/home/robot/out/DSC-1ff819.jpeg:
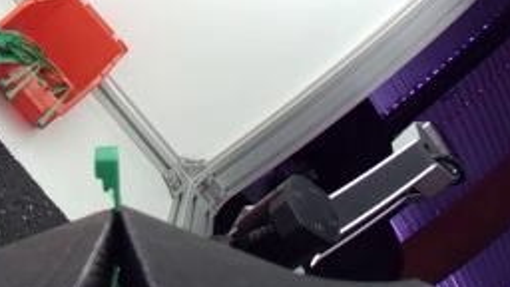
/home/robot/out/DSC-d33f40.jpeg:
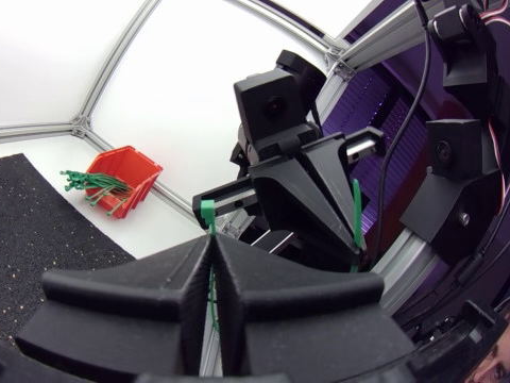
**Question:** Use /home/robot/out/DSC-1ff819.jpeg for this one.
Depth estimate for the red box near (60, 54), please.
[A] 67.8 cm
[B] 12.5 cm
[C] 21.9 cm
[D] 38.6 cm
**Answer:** A

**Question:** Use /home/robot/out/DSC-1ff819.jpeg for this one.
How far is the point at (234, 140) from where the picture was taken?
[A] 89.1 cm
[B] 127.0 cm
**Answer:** A

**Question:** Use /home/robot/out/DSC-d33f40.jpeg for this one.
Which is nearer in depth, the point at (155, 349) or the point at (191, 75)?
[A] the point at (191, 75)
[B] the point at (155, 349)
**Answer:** B

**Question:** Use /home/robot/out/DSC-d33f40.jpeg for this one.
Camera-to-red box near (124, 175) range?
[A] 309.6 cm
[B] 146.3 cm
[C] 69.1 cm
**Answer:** C

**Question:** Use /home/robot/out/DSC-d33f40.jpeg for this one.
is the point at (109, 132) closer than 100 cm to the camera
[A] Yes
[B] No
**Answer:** A

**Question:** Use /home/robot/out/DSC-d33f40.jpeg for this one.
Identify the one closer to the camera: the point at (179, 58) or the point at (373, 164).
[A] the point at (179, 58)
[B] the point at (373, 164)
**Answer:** A

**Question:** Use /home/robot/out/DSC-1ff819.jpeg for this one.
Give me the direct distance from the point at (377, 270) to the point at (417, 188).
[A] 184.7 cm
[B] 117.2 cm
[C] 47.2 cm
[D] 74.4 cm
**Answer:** B

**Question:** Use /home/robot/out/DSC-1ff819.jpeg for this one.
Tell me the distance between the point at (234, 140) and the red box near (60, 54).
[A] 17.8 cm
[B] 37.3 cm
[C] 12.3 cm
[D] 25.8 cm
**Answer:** B

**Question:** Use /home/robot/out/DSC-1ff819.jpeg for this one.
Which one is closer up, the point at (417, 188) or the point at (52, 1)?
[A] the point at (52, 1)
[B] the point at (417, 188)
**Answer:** B

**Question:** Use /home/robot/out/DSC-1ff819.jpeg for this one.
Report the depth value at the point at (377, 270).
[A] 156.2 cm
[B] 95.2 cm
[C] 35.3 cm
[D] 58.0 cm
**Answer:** A

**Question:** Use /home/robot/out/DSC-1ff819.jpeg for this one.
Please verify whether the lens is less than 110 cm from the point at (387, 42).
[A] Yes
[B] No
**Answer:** A

